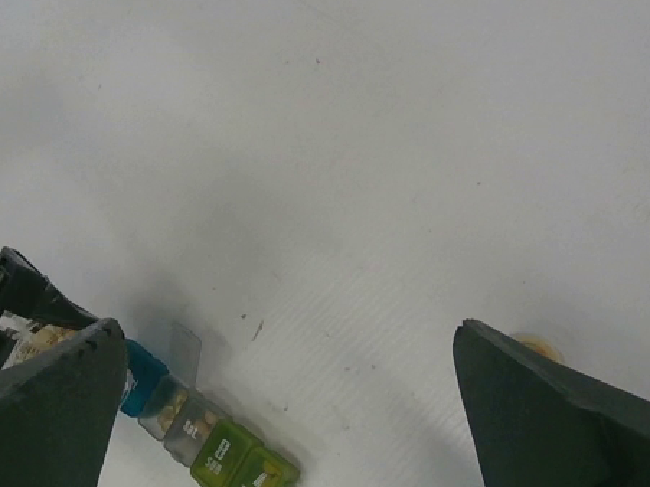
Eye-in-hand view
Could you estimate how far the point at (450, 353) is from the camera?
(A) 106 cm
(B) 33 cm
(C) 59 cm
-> (B) 33 cm
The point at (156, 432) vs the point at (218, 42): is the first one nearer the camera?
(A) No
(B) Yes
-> (B) Yes
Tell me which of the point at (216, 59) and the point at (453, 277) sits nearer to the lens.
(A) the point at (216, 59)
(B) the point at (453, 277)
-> (B) the point at (453, 277)
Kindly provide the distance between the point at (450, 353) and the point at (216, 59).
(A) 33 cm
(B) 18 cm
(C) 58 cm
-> (A) 33 cm
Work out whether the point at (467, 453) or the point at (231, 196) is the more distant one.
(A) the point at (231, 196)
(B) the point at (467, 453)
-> (A) the point at (231, 196)
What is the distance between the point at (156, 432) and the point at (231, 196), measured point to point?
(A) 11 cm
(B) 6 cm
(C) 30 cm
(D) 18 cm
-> (D) 18 cm
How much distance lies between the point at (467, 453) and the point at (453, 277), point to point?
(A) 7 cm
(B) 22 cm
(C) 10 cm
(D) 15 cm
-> (C) 10 cm
